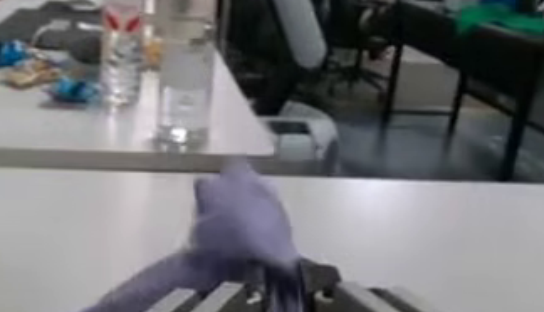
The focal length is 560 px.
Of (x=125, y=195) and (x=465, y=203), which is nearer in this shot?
(x=125, y=195)

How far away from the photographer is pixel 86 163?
25.39 inches

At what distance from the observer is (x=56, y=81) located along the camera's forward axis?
875 millimetres

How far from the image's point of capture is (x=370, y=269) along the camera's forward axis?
1.595 ft

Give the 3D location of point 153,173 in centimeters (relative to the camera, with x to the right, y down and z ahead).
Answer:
(-13.1, 1.9, 60.7)

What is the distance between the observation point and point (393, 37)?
3.205 meters

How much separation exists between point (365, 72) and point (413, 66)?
3.301ft

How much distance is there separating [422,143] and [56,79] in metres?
2.670

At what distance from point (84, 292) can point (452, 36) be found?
2570mm

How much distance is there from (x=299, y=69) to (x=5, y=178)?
6.400ft

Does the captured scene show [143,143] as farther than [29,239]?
Yes

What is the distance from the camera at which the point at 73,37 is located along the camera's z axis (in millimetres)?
1108

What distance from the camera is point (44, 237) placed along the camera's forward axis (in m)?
0.469

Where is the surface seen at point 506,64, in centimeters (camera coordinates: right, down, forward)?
(98.7, -38.7, 236.9)

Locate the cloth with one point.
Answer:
[239, 227]

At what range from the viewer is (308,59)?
2.346 meters

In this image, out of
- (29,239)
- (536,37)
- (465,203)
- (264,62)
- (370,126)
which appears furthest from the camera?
(370,126)

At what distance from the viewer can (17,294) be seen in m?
0.398
